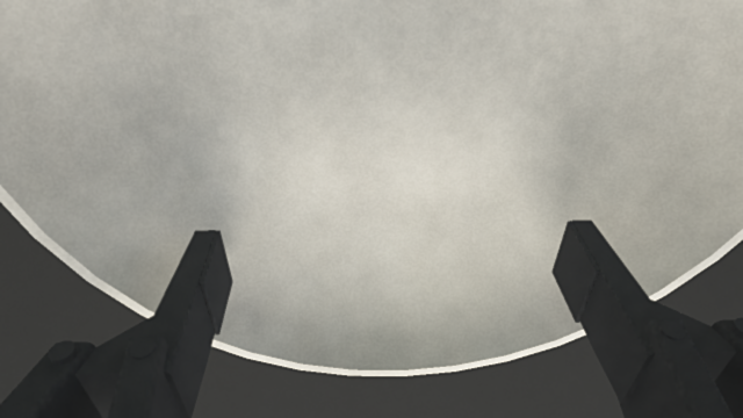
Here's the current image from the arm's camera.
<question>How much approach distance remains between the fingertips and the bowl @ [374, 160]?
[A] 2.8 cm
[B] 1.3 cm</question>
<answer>A</answer>
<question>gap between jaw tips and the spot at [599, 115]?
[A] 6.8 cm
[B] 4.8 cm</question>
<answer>A</answer>
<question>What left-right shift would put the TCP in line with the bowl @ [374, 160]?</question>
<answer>0.4 cm to the left.</answer>
